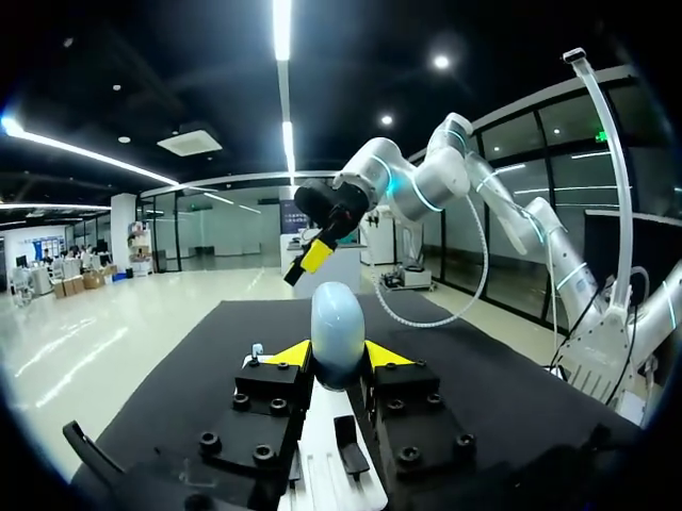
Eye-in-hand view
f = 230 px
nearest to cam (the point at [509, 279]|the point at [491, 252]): point at [509, 279]
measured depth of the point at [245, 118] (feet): 9.1
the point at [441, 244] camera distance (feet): 11.2
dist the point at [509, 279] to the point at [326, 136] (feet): 12.2
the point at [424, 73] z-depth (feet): 6.1
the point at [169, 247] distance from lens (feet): 14.8
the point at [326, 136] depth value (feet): 12.2
